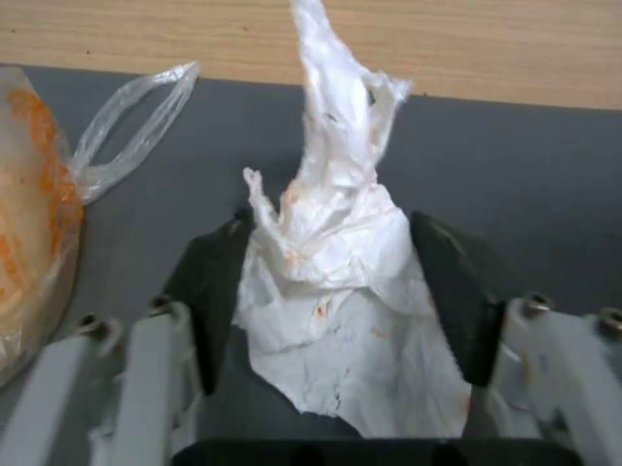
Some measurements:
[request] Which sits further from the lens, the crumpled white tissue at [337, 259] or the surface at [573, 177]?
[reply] Depth comparison of the surface at [573, 177] and the crumpled white tissue at [337, 259]: the farther is the surface at [573, 177].
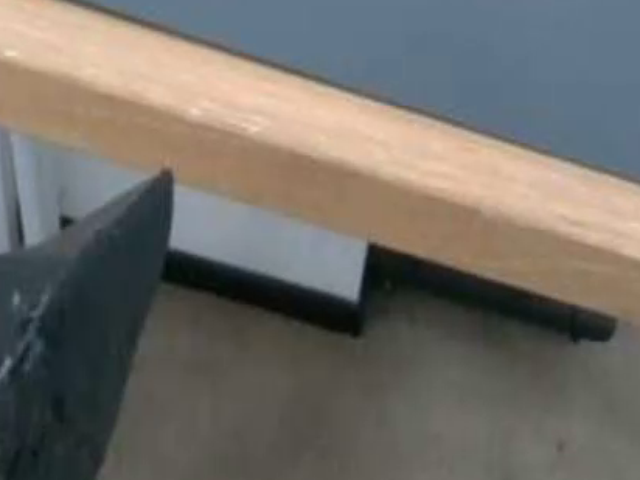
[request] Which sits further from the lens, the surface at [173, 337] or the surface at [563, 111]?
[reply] Depth comparison of the surface at [563, 111] and the surface at [173, 337]: the farther is the surface at [173, 337].
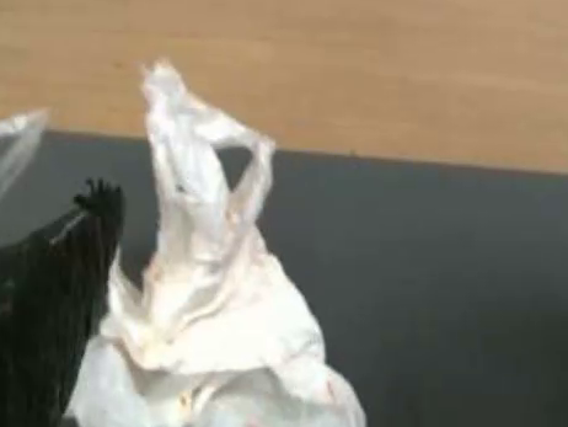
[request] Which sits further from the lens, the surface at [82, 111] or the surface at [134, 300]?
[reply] Depth comparison of the surface at [134, 300] and the surface at [82, 111]: the farther is the surface at [82, 111].
